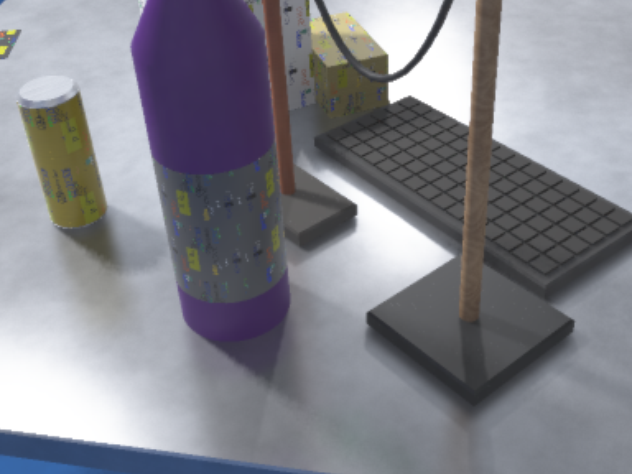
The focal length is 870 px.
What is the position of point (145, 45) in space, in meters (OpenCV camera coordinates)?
(-0.106, -0.119, 0.538)

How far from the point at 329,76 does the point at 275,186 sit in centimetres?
30.8

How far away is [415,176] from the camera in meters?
0.804

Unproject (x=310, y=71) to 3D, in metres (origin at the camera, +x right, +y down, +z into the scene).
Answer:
(-0.006, -0.178, 0.929)

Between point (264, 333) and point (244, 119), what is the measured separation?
190 mm

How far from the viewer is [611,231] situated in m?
0.726

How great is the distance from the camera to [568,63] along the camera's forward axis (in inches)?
39.25

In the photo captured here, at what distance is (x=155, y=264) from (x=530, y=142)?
391 millimetres

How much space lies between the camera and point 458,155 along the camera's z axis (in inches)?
32.60

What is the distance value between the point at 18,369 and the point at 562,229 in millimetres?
448

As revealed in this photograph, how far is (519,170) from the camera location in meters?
0.808

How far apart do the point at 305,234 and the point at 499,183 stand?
0.605 feet

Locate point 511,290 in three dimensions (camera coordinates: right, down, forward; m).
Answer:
(0.151, 0.041, 0.679)

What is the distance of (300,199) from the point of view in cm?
78.9

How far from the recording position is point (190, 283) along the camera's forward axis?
0.648m

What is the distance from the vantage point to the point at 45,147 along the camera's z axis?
0.739 meters

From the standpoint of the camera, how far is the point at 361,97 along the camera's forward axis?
0.926 metres

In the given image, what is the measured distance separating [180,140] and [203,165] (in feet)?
0.074
